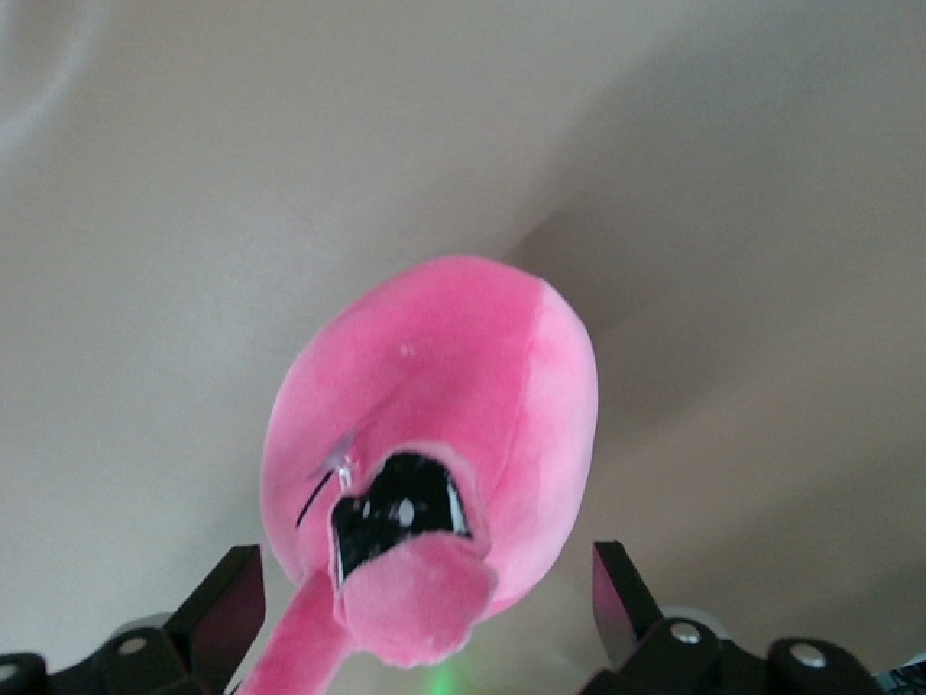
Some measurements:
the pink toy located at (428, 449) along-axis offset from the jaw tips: 5.3 centimeters
